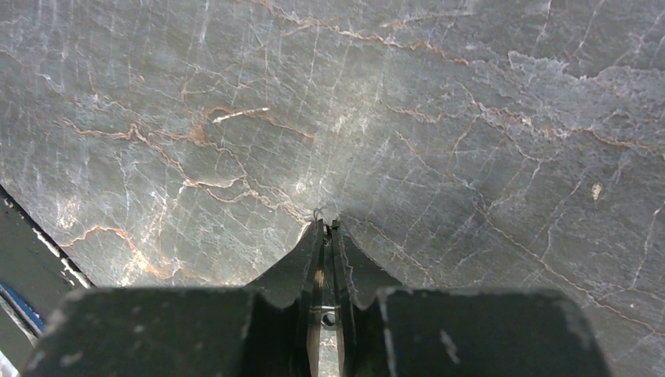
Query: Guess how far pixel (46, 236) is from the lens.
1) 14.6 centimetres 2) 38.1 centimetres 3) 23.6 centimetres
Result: 3) 23.6 centimetres
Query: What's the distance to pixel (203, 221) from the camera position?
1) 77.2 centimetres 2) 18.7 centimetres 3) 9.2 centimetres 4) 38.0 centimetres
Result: 2) 18.7 centimetres
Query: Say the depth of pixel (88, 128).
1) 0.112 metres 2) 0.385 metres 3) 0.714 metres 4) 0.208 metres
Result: 4) 0.208 metres
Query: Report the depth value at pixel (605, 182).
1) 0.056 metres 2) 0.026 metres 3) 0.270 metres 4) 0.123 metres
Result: 4) 0.123 metres
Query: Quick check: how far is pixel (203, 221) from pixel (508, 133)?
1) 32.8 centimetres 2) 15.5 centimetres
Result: 2) 15.5 centimetres
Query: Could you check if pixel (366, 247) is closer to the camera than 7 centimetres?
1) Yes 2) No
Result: 2) No
